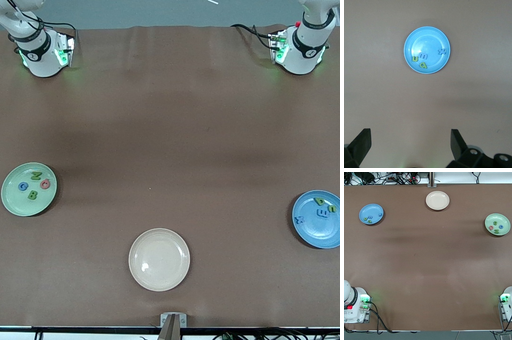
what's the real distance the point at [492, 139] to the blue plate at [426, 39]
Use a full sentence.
The real-world distance between the point at [492, 139] and the blue plate at [426, 39] is approximately 0.568 m.

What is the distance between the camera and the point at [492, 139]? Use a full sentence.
The point at [492, 139] appears at a camera distance of 0.668 m.

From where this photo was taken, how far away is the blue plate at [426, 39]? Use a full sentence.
The camera sees the blue plate at [426, 39] at a depth of 0.596 m.

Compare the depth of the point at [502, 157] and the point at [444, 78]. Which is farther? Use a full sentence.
From the camera's viewpoint, the farther of the point at [502, 157] and the point at [444, 78] is the point at [444, 78].

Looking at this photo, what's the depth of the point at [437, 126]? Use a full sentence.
From where the picture was taken, the point at [437, 126] is about 0.662 m away.

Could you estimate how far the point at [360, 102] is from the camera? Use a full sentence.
Along the camera's viewing axis, the point at [360, 102] is 0.649 m out.

